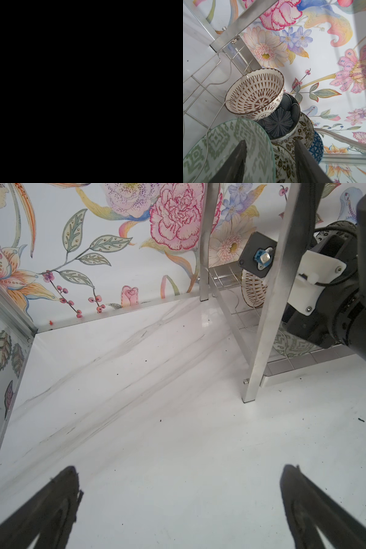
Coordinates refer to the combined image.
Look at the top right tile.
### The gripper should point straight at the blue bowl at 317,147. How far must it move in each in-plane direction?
0.132 m right, then 0.177 m down

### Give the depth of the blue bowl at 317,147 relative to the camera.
0.278 m

